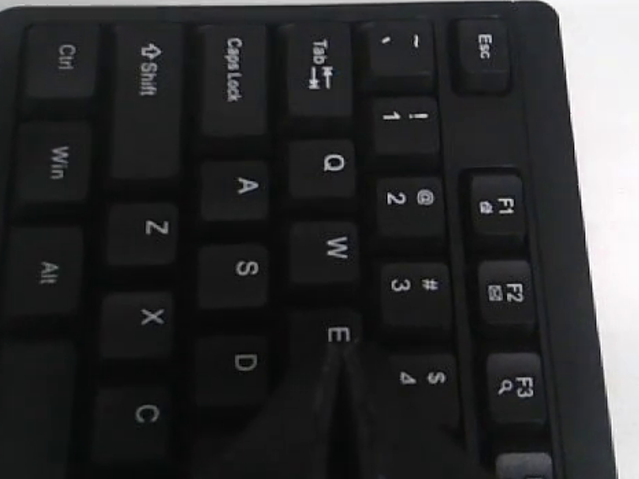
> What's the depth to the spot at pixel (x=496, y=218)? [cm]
Around 14.9cm
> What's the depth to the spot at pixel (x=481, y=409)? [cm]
Around 13.9cm
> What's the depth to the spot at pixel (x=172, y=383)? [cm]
Around 14.0cm
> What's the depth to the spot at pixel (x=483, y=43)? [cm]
Around 16.0cm
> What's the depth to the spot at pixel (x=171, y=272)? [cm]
Around 14.6cm
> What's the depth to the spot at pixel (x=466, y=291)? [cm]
Around 14.7cm
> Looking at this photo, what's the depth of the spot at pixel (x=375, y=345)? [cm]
Around 14.3cm
